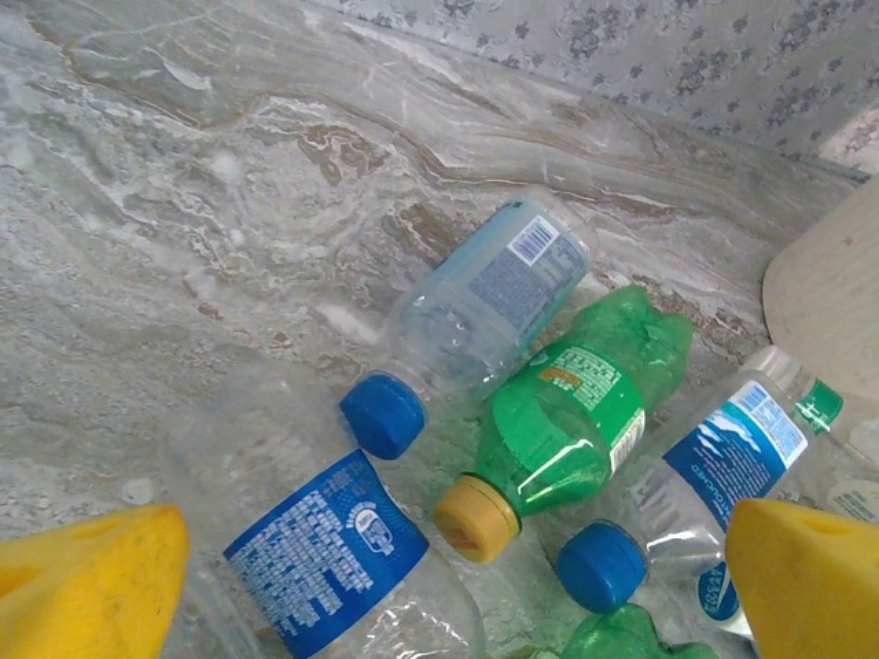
Question: Sweeping the gripper from the image's left edge toward its right edge, which object does it meet first, the blue-labelled bottle @ <330, 556> or the green bottle @ <584, 405>?
Answer: The blue-labelled bottle

Question: If the arm reached for the image centre instead of the green bottle @ <584, 405>, which way would it need to shift to reach the green bottle @ <584, 405>, left or right?
Answer: Right

